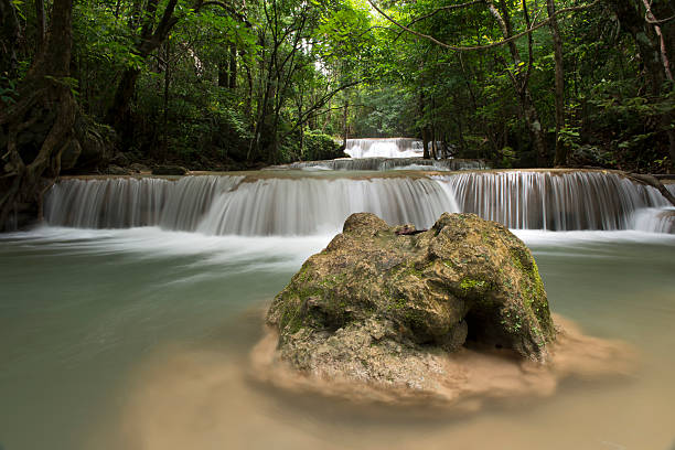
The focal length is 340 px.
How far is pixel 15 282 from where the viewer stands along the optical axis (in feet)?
12.1

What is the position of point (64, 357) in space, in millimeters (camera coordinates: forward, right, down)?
(1982, -1573, 766)

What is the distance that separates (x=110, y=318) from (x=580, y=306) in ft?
12.0

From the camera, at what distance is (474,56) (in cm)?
1147

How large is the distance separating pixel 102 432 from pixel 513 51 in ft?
37.1

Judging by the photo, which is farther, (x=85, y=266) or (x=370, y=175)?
(x=370, y=175)

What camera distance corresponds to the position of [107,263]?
4621 millimetres

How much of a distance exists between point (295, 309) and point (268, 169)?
1177cm

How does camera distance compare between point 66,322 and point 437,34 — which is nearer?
point 66,322

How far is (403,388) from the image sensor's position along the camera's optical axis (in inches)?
56.6

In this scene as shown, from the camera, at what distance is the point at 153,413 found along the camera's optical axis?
143cm

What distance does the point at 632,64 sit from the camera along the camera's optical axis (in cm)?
969

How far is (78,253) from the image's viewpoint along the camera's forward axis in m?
5.22

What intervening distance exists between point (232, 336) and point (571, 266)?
4115 millimetres

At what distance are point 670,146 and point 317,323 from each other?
1007 cm

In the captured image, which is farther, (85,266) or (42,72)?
(42,72)

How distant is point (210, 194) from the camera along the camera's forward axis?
7.46 metres

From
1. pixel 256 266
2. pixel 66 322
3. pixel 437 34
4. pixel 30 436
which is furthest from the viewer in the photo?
pixel 437 34

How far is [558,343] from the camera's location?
6.18 ft

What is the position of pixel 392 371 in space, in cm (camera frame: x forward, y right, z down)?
(150, 24, 64)

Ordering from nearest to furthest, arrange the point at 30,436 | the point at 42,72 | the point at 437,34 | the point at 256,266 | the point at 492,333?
the point at 30,436 → the point at 492,333 → the point at 256,266 → the point at 42,72 → the point at 437,34

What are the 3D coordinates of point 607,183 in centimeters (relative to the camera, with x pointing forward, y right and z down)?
(714, 560, -86)

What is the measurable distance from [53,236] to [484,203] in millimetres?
8716
